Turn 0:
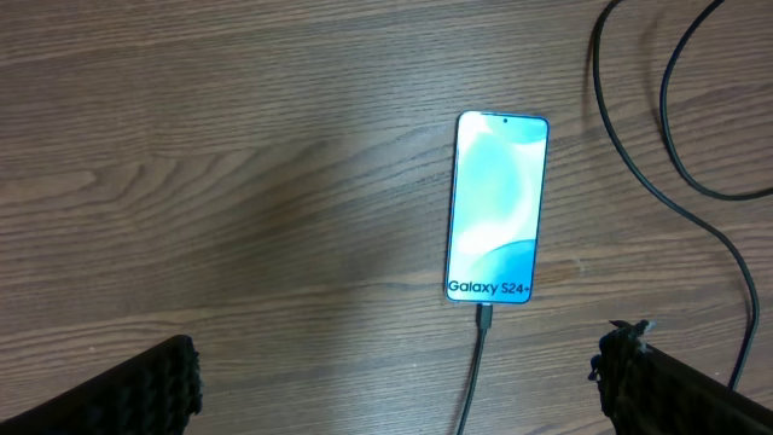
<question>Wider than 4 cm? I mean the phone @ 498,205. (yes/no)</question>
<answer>Yes.</answer>
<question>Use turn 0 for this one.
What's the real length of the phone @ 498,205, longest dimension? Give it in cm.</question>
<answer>15.7</answer>
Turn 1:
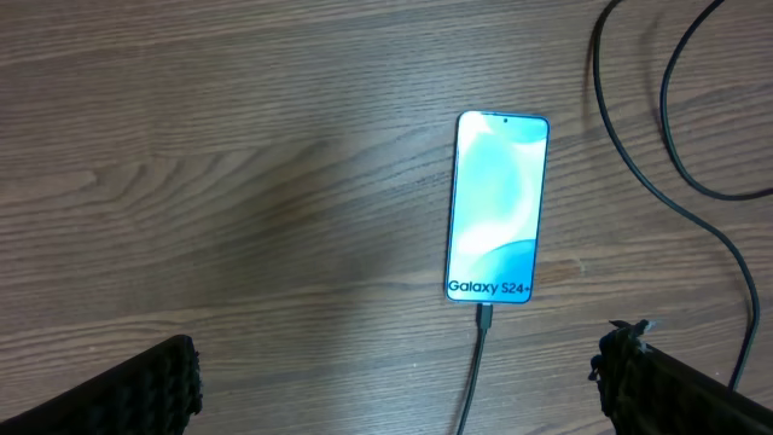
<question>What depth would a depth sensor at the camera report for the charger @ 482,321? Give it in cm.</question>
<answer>34.0</answer>
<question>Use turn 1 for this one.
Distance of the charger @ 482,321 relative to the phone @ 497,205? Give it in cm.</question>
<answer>10.0</answer>
